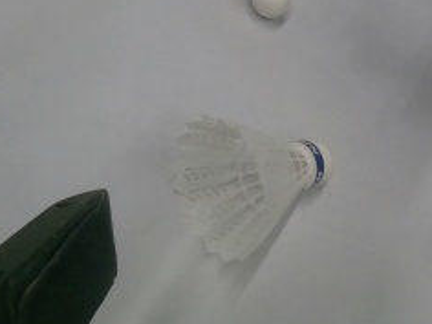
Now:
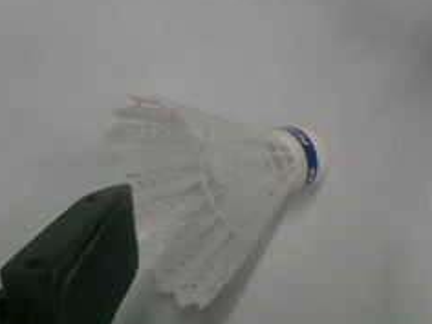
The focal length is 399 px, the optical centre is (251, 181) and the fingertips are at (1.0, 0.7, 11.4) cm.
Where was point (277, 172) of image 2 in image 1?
[296, 173]
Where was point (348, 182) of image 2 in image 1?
[347, 183]
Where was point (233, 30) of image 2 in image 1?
[264, 59]
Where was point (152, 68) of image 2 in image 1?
[204, 88]
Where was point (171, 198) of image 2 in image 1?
[216, 187]
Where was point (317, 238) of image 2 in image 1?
[321, 224]
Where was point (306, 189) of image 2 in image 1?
[315, 186]
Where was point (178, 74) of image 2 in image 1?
[222, 93]
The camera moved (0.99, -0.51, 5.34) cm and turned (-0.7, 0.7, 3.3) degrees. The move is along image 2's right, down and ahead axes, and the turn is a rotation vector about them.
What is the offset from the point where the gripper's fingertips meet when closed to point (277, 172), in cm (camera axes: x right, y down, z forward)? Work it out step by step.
In image 1: (296, 173)
Lens distortion: small
Corrected for the turn = (296, 173) rotated by (0.7, -0.7, -3.3) degrees = (290, 166)
Shift in x = 290 - 277 = 13 px
Pixels from centre = 290 - 251 = 39 px
Depth = (focal length * move right - pixels from centre * move ahead) / shift = (399 * 0.99 - 39 * 5.34) / 13 = (395.01 - 208.26) / 13 = 186.75 / 13 = 14.4 cm
Right of the camera = (x - centre x) * depth / focal length = (277 - 251) * 14.4 / 399 = 0.9 cm
Down from the camera = (y - centre y) * depth / focal length = (172 - 181) * 14.4 / 399 = -0.3 cm
Offset = (right, down, depth) - fingertips = (0.9, -0.3, 14.4) - (1.0, 0.7, 11.4) = (-0.1, -1.0, 3.0) cm
Is that point where the fingertips would close? no
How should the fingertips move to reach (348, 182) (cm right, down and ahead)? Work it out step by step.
In image 1: (347, 183)
Lens distortion: small
Corrected for the turn = (347, 183) rotated by (0.7, -0.7, -3.3) degrees = (342, 173)
Shift in y = 173 - 182 = -9 px, too small to triangulate
Estimated depth: about 18.0 cm
Right of the camera = (x - centre x) * depth / focal length = (348 - 251) * 18.0 / 399 = 4.4 cm
Down from the camera = (y - centre y) * depth / focal length = (182 - 181) * 18.0 / 399 = 0.0 cm
Offset = (right, down, depth) - fingertips = (4.4, 0.0, 18.0) - (1.0, 0.7, 11.4) = (3.4, -0.7, 6.6) cm
Is that point where the fingertips would close? no
